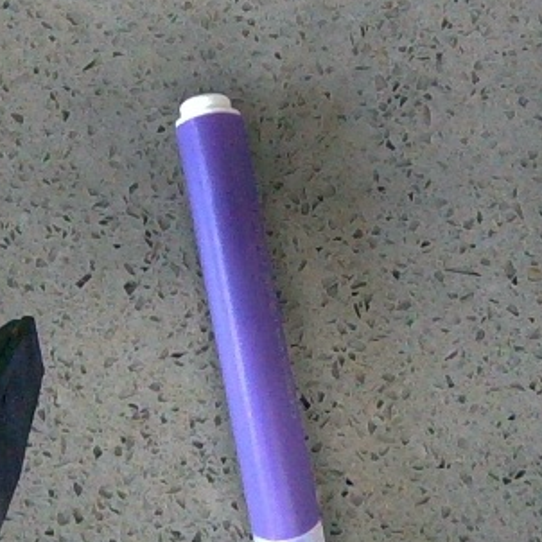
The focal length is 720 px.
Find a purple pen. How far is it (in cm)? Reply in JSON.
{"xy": [250, 352], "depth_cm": 15.3}
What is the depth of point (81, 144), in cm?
17.2
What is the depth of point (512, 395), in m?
0.16
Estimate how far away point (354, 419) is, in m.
0.16
